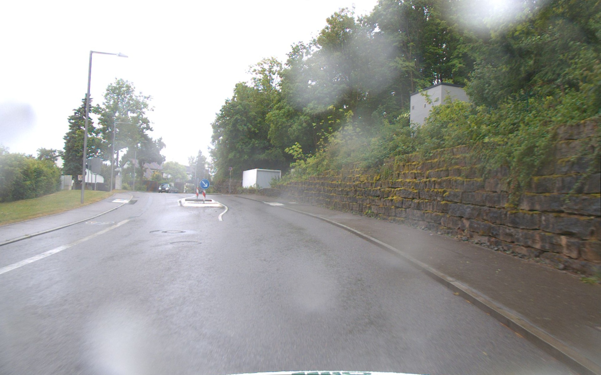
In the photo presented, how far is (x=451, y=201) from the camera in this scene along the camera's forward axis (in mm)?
15684

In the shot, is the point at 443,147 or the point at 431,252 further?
the point at 443,147

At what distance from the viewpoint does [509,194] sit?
12296mm

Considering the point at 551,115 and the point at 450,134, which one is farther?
the point at 450,134

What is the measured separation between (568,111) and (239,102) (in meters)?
60.1

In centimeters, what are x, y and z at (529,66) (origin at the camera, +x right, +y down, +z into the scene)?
(581, -293, 1309)

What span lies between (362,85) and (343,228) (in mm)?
39676

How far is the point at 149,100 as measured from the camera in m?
70.1

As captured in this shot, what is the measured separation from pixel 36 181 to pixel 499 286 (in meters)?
35.3

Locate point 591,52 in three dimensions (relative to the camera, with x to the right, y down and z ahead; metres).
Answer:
(7.27, -3.22, 12.86)

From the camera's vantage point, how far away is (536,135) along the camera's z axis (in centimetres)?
1137

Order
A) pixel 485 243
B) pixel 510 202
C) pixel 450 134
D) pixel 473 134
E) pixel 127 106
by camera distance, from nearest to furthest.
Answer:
pixel 510 202 → pixel 485 243 → pixel 473 134 → pixel 450 134 → pixel 127 106

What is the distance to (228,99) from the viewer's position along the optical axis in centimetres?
6539

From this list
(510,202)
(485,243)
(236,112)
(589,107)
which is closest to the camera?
(589,107)

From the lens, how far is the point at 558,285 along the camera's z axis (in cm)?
762

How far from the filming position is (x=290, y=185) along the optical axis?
42.1m

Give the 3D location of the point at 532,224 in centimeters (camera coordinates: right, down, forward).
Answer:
(473, 79, 1052)

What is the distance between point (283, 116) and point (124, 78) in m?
32.1

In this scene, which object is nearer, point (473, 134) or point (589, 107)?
point (589, 107)

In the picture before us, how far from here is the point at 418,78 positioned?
52.7 meters

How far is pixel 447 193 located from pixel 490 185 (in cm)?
257

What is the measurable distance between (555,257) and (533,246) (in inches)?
39.4

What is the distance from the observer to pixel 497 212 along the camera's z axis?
40.5ft
